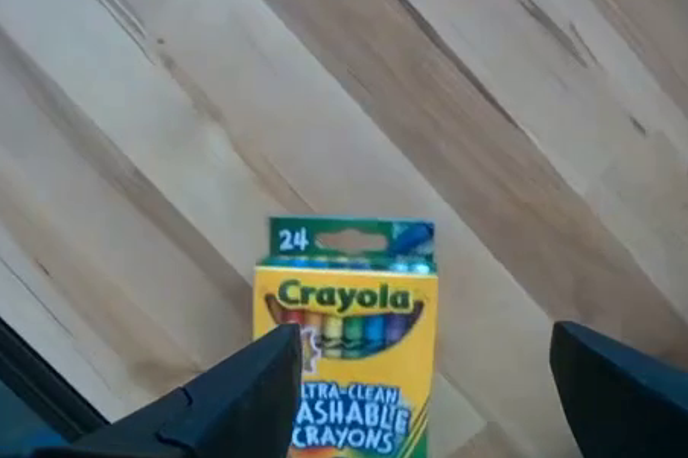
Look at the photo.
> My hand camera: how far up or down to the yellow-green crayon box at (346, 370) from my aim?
Down by 5 cm.
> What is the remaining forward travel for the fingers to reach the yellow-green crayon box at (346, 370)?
7 cm.
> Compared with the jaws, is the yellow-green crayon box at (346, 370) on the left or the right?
Left.
